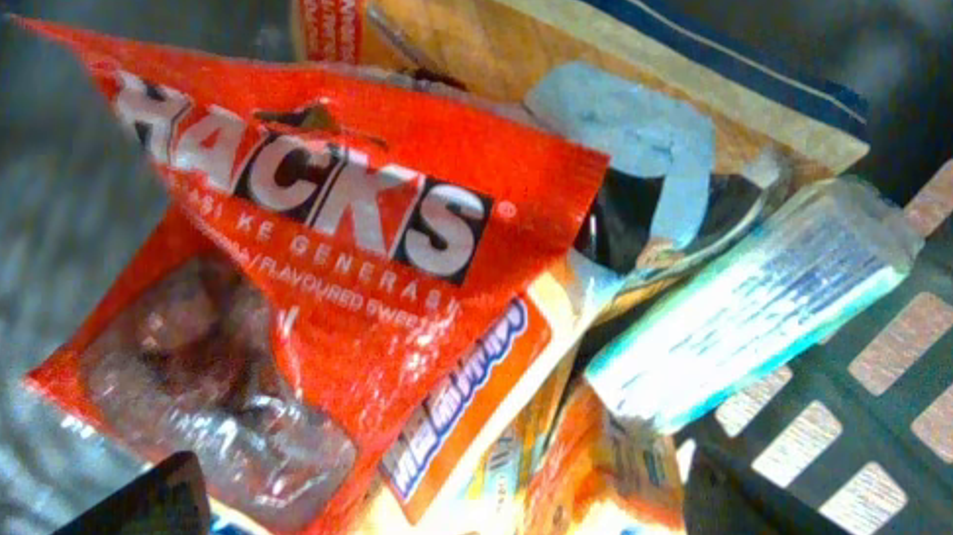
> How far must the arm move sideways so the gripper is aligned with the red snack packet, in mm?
left: 12
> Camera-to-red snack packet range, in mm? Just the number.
133
